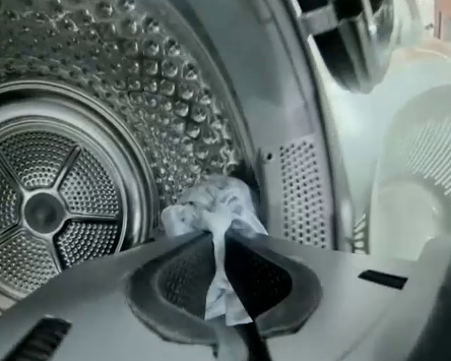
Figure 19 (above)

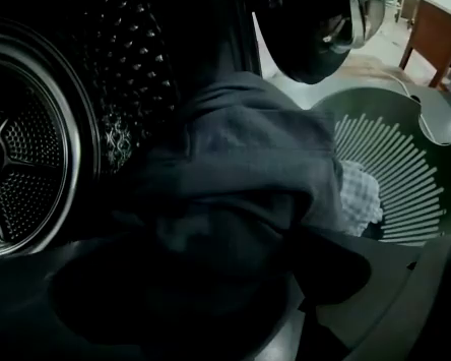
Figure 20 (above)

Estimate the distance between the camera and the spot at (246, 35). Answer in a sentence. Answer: It's roughly 12.0 cm from the lens.
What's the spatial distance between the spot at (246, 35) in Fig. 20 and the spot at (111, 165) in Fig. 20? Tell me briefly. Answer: roughly 43.7 cm
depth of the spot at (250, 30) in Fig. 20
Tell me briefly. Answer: About 12.0 cm from the camera.
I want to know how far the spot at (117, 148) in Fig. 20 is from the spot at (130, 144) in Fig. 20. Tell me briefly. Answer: About 5.2 cm apart.
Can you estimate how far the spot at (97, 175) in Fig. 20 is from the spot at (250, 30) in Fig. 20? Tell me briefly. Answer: Just about 47.8 cm.
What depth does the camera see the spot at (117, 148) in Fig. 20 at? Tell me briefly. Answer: 34.6 cm or so.
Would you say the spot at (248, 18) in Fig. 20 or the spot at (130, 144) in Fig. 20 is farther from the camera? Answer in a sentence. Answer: It's the spot at (130, 144) in Fig. 20.
